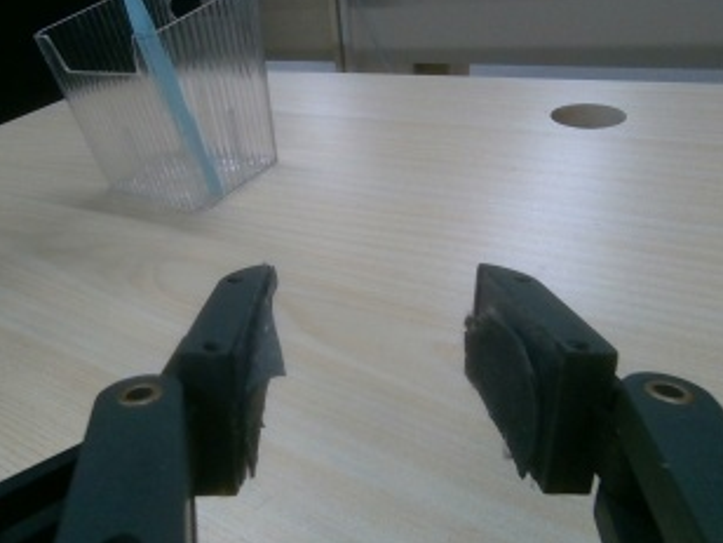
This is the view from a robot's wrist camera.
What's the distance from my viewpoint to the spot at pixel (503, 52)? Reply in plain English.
The spot at pixel (503, 52) has a depth from the camera of 141.6 centimetres.
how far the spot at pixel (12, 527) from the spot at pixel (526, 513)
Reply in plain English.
The distance from the spot at pixel (12, 527) to the spot at pixel (526, 513) is 13.5 centimetres.
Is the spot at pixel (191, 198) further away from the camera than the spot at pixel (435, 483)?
Yes.
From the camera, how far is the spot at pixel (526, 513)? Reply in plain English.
From the lens, the spot at pixel (526, 513) is about 15.1 centimetres away.
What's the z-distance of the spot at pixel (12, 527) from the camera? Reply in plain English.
The image puts the spot at pixel (12, 527) at a depth of 5.9 centimetres.
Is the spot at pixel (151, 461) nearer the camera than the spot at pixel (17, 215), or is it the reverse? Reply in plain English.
The spot at pixel (151, 461) and the spot at pixel (17, 215) differ in depth, and the closer of them is the spot at pixel (151, 461).
